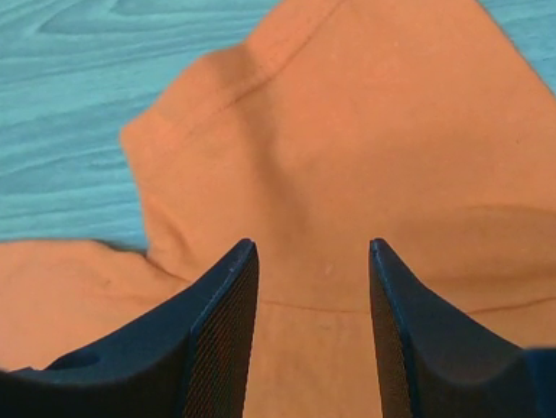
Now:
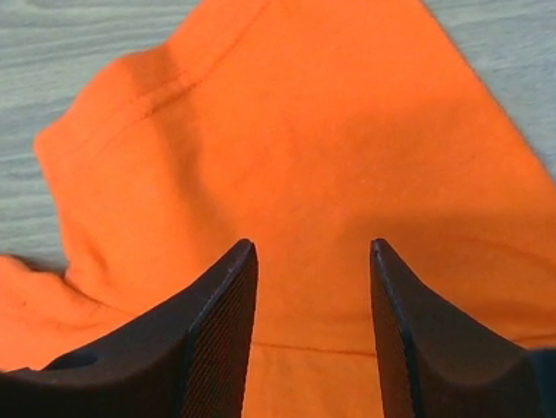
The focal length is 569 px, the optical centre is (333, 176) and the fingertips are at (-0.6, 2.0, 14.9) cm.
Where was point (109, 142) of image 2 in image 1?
[190, 132]
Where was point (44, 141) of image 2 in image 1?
[128, 133]
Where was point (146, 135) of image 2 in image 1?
[228, 123]
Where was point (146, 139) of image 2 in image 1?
[227, 127]
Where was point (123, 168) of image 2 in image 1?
[203, 154]
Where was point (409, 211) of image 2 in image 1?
[468, 185]
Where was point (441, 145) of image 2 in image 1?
[497, 126]
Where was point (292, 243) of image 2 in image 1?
[360, 217]
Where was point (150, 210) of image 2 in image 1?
[229, 191]
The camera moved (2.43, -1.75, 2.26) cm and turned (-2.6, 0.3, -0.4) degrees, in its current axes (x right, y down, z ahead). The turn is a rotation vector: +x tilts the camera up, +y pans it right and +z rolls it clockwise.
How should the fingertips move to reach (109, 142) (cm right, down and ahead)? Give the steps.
Match in image 1: (190, 132)
Lens distortion: small
Corrected for the turn = (190, 132) rotated by (2.6, -0.3, 0.4) degrees = (187, 105)
Shift in x = 187 − 109 = 78 px
Pixels from centre = 187 − 333 = -146 px
Depth = (focal length × move right − pixels from centre × move ahead) ÷ shift = (569 × 2.43 − (-146) × 2.26) ÷ 78 = (1382.67 − (-329.96)) ÷ 78 = 1712.63 ÷ 78 = 22.0 cm
Right of the camera = (x − centre x) × depth ÷ focal length = (109 − 333) × 22.0 ÷ 569 = -8.7 cm
Down from the camera = (y − centre y) × depth ÷ focal length = (142 − 176) × 22.0 ÷ 569 = -1.3 cm
Offset = (right, down, depth) − fingertips = (-8.7, -1.3, 22.0) − (-0.6, 2.0, 14.9) = (-8.1, -3.3, 7.1) cm
Is that point where the fingertips would close? no
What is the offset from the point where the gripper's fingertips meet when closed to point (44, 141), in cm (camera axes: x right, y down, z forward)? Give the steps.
Match in image 1: (128, 133)
Lens distortion: small
Corrected for the turn = (128, 133) rotated by (2.6, -0.3, 0.4) degrees = (124, 105)
Shift in x = 124 − 44 = 80 px
Pixels from centre = 124 − 333 = -209 px
Depth = (focal length × move right − pixels from centre × move ahead) ÷ shift = (569 × 2.43 − (-209) × 2.26) ÷ 80 = (1382.67 − (-472.34)) ÷ 80 = 1855.01 ÷ 80 = 23.2 cm
Right of the camera ≈ -12.0 cm
Down from the camera ≈ -1.5 cm
Offset = (right, down, depth) − fingertips = (-12.0, -1.5, 23.2) − (-0.6, 2.0, 14.9) = (-11.4, -3.5, 8.3) cm
Is that point where the fingertips would close? no
